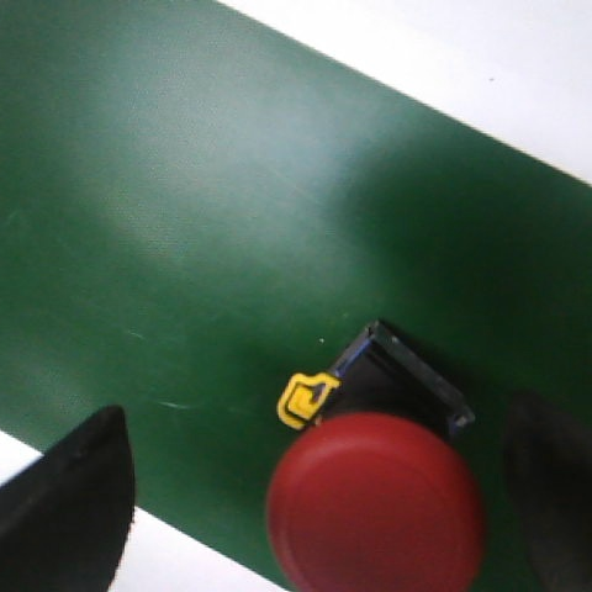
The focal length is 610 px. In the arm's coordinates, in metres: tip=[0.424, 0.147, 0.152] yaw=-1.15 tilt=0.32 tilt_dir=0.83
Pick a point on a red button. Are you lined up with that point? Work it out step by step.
Red button: pixel (374, 508)
Where the gripper would land: (327, 448)
Offset right in the image ≈ 0.008 m
Offset up in the image ≈ -0.008 m
Image right, in the arm's axes = (cos(yaw), sin(yaw)) = (cos(-1.15), sin(-1.15)) = (0.408, -0.913)
Image up, in the arm's axes = (-sin(yaw), cos(yaw)) = (0.913, 0.408)
Move = offset right × image right + offset up × image up = 0.008 × (0.408, -0.913) + (-0.008) × (0.913, 0.408) = (-0.004, -0.011) m
New position = tip + move = (0.424, 0.147) + (-0.004, -0.011) = (0.420, 0.136) m
Length of the move = √((-0.004)² + (-0.011)²) = 0.012 m
Lined up (within 0.02 m)? 0.012 < 0.02, so yes
